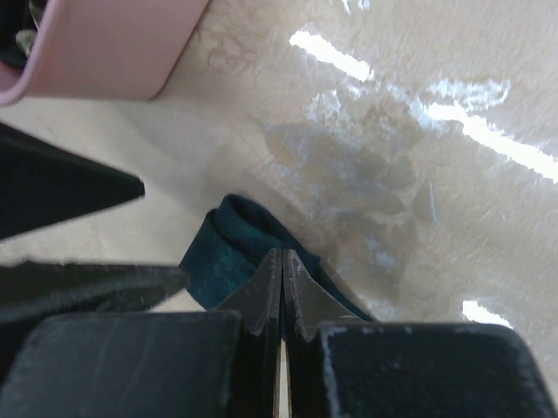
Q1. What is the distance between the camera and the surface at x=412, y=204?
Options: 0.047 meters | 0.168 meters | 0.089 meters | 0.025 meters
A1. 0.168 meters

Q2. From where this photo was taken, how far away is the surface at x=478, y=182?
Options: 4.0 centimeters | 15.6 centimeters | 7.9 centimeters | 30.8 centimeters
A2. 15.6 centimeters

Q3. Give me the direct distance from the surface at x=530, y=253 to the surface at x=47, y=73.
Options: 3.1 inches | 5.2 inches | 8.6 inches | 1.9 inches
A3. 8.6 inches

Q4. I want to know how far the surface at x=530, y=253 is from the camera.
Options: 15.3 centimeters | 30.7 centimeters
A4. 15.3 centimeters

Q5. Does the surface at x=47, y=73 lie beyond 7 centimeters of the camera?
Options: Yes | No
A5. Yes

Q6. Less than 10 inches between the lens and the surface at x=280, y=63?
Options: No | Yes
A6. Yes

